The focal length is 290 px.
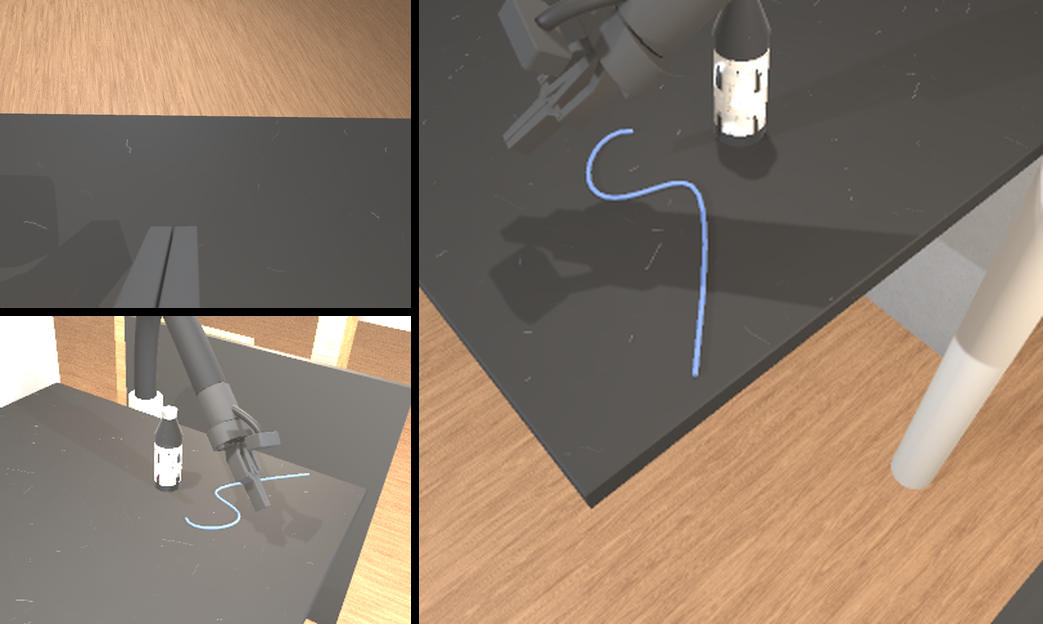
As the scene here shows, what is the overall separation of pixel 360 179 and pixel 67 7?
6.074ft

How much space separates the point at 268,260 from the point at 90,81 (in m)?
1.371

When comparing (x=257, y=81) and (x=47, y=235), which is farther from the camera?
(x=257, y=81)

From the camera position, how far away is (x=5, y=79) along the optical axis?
122.6 centimetres

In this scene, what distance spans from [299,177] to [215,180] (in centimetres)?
7.4

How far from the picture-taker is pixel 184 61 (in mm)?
1656

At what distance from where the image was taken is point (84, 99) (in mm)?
1284

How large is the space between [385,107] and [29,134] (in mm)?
2305

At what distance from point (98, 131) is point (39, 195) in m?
0.058

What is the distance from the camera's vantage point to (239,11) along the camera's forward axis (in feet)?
7.236

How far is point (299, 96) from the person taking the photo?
179.4cm

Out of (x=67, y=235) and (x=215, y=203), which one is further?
(x=215, y=203)

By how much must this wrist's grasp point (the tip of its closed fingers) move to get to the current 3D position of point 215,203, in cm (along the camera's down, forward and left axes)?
(-0.1, 10.2, -1.7)

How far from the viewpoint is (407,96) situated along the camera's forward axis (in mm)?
2214

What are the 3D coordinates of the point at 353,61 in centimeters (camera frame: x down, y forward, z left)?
(-73.3, 229.0, -117.0)

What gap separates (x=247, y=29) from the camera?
2.082m

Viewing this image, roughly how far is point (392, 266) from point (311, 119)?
140mm

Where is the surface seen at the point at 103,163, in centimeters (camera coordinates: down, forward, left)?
(0.6, 19.1, 6.7)

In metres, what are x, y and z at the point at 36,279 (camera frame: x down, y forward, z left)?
(0.062, 0.144, 0.084)

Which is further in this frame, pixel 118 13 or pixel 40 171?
pixel 118 13

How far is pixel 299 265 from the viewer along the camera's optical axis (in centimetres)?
19.1

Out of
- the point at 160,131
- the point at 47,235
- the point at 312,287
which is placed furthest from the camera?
the point at 160,131

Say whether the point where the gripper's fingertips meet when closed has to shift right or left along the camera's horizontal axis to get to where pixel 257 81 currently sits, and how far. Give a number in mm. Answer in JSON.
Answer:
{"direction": "right", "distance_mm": 326}

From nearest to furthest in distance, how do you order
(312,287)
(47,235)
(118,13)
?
1. (47,235)
2. (312,287)
3. (118,13)

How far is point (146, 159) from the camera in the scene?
20.3 centimetres

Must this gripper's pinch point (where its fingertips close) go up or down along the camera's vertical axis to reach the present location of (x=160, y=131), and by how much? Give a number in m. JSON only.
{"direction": "up", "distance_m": 0.052}

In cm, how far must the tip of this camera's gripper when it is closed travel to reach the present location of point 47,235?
9.7
